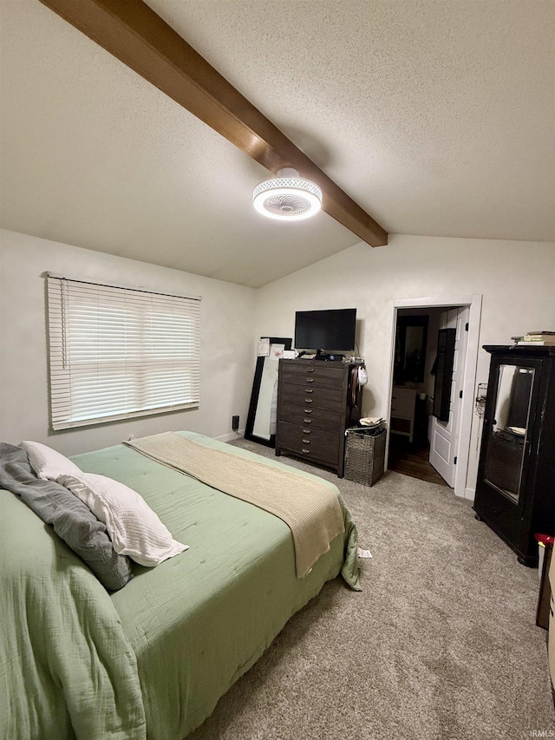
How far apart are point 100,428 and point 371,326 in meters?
3.25

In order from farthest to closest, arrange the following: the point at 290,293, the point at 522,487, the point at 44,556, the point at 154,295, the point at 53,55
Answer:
the point at 290,293 > the point at 154,295 > the point at 522,487 > the point at 53,55 > the point at 44,556

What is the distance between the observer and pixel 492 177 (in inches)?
69.9

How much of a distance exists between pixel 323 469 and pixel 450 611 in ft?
6.34

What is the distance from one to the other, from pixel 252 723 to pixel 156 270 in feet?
12.1

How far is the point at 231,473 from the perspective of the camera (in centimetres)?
208

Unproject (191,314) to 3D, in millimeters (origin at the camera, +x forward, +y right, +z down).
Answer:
(3895, -1117, -718)

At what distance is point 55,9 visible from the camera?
3.57 feet

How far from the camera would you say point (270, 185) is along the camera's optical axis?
173cm

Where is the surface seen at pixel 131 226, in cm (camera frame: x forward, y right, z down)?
(273, -132, -130)

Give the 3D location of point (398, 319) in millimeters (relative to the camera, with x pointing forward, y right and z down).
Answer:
(5023, 2019, -840)

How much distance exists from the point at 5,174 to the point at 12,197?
0.25 metres

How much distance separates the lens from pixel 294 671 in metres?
1.36

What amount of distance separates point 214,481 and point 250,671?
91cm

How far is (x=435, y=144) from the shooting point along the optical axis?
5.26 ft

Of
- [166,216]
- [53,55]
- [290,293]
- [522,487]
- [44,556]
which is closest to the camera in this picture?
[44,556]

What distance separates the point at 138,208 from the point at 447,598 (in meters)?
3.52

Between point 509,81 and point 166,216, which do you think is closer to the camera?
point 509,81

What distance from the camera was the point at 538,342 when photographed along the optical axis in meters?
2.16

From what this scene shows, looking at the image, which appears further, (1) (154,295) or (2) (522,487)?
(1) (154,295)

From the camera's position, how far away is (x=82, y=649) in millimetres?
860

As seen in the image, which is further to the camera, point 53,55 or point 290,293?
point 290,293

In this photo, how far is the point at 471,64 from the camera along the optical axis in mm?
1107
